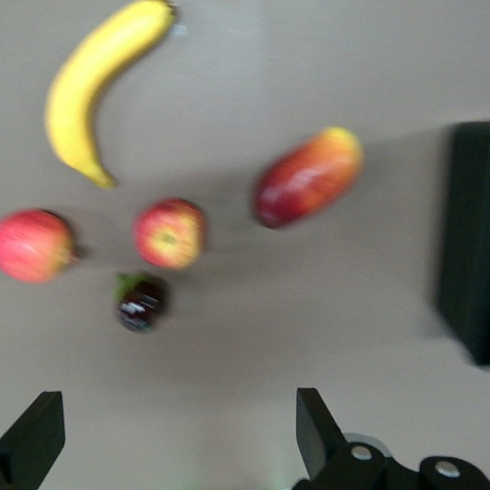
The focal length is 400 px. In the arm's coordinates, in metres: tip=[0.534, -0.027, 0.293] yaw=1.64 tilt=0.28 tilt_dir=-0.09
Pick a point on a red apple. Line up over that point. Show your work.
Red apple: at (168, 230)
Spot straight below the gripper: (208, 209)
Offset right in the image ≈ -0.037 m
Offset up in the image ≈ -0.003 m
Image right, in the arm's axes = (cos(yaw), sin(yaw)) = (cos(1.64), sin(1.64)) = (-0.069, 0.998)
Image up, in the arm's axes = (-sin(yaw), cos(yaw)) = (-0.998, -0.069)
Move = offset right × image right + offset up × image up = -0.037 × (-0.069, 0.998) + (-0.003) × (-0.998, -0.069) = (0.006, -0.037) m
Target = tip + move = (0.534, -0.027) + (0.006, -0.037) = (0.540, -0.064) m
Length of the move = √(0.006² + (-0.037)²) = 0.037 m
Lined up already (within 0.02 m)? 0.037 ≥ 0.02, so no
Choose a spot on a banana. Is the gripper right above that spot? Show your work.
Banana: at (126, 36)
Spot straight below the gripper: (208, 209)
Offset right in the image ≈ -0.069 m
Offset up in the image ≈ 0.170 m
Image right, in the arm's axes = (cos(yaw), sin(yaw)) = (cos(1.64), sin(1.64)) = (-0.069, 0.998)
Image up, in the arm's axes = (-sin(yaw), cos(yaw)) = (-0.998, -0.069)
Move = offset right × image right + offset up × image up = -0.069 × (-0.069, 0.998) + 0.170 × (-0.998, -0.069) = (-0.165, -0.081) m
Target = tip + move = (0.534, -0.027) + (-0.165, -0.081) = (0.369, -0.108) m
Length of the move = √((-0.165)² + (-0.081)²) = 0.184 m
Lined up (within 0.02 m)? 0.184 ≥ 0.02, so no
